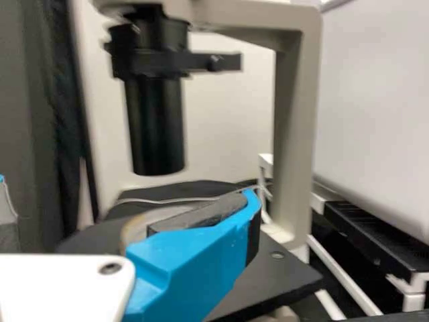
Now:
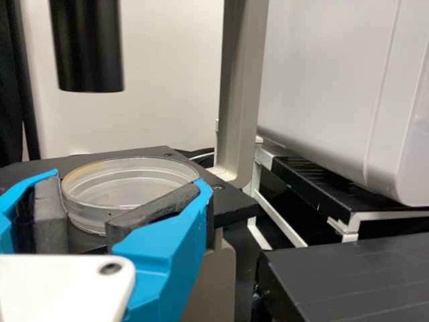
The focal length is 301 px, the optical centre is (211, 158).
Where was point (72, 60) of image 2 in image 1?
[144, 149]
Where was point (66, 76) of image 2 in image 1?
[138, 165]
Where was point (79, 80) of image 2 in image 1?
[150, 165]
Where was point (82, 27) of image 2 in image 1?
[153, 122]
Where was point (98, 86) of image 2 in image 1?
[165, 169]
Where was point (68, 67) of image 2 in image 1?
[141, 155]
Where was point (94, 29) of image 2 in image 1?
[162, 123]
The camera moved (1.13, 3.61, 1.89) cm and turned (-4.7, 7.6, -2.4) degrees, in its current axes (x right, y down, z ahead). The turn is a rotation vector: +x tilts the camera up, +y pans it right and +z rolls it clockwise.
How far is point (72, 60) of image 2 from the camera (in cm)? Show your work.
Same point in image 1: (144, 149)
Lens distortion: small
Without the rotation = (144, 149) rotated by (4.7, -7.6, 2.4) degrees = (101, 119)
Shift in y = 119 - 60 = 59 px
Pixels from centre = 119 - 158 = -39 px
Depth = (focal length * move down - pixels from centre * move ahead) / shift = (301 * 3.61 - (-39) * 1.89) / 59 = (1086.61 - (-73.71)) / 59 = 1160.32 / 59 = 19.7 cm
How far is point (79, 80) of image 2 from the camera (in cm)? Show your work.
Same point in image 1: (150, 165)
Lens distortion: small
Without the rotation = (150, 165) rotated by (4.7, -7.6, 2.4) degrees = (107, 137)
Shift in y = 137 - 80 = 57 px
Pixels from centre = 137 - 158 = -21 px
Depth = (focal length * move down - pixels from centre * move ahead) / shift = (301 * 3.61 - (-21) * 1.89) / 57 = (1086.61 - (-39.69)) / 57 = 1126.3 / 57 = 19.8 cm
